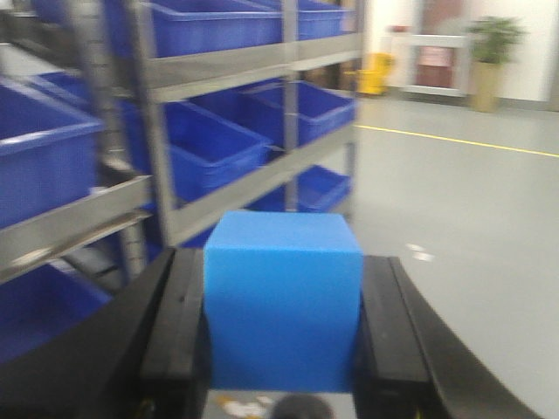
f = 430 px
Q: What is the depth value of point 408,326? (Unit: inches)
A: About 3.4 inches.
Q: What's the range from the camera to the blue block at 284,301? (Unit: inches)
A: About 3.7 inches.
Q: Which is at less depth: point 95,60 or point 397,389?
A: Point 397,389.
